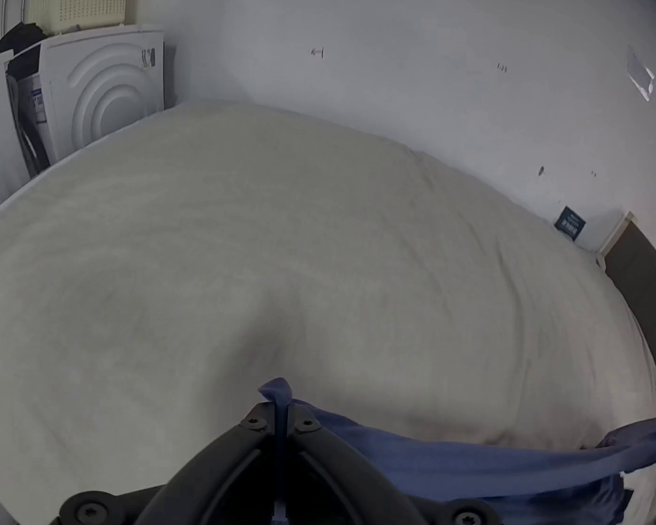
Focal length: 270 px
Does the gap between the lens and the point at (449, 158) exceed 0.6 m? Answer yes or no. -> yes
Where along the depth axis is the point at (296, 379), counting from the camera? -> 0.219 m
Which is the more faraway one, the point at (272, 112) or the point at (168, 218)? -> the point at (272, 112)
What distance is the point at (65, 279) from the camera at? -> 0.209 m
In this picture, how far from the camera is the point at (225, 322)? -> 0.239 m
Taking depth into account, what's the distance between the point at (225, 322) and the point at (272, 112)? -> 0.817 m
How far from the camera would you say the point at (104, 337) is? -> 0.187 m
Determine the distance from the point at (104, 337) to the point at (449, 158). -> 1.142 m
